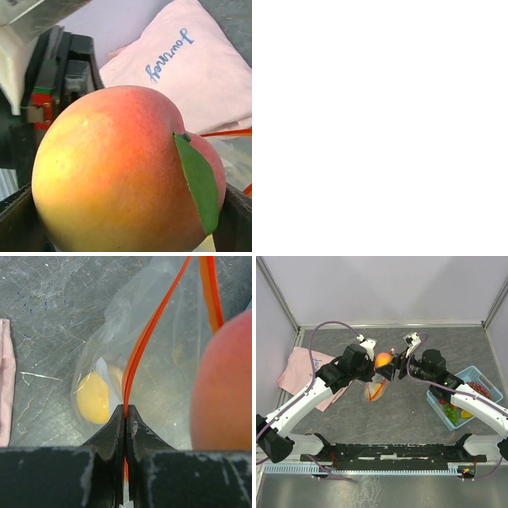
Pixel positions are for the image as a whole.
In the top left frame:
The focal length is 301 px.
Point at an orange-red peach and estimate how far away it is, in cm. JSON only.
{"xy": [117, 177], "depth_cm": 9.2}
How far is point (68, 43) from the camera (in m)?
0.161
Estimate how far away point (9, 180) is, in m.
0.699
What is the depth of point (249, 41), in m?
0.533
